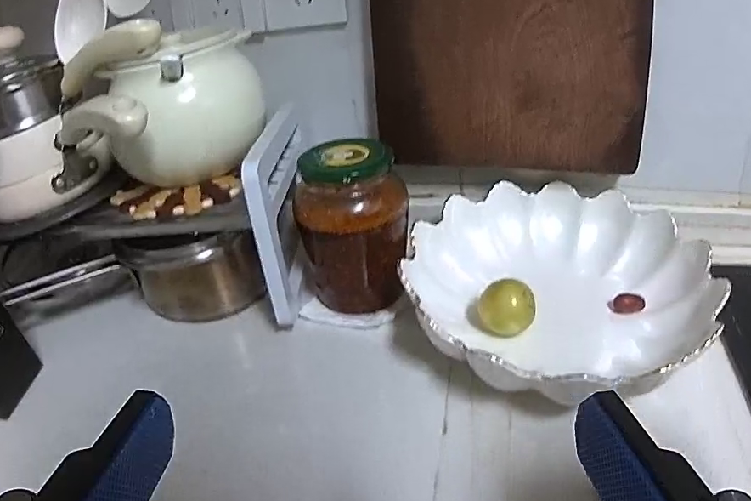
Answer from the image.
With only a small cloth at hand, which would be harder to cover completely, the green round fruit located at (505, 307) or the sauce jar? Answer: the sauce jar
In a largest-first ranking, would it be wrong to place the green round fruit located at (505, 307) behind the sauce jar? Answer: no
If this photo were rotated 180 degrees, would the green round fruit located at (505, 307) end up to the right or left of the sauce jar? Answer: left
Say someone nudges the green round fruit located at (505, 307) straight away from the middle of the picture. Would it slide right or left? Answer: right
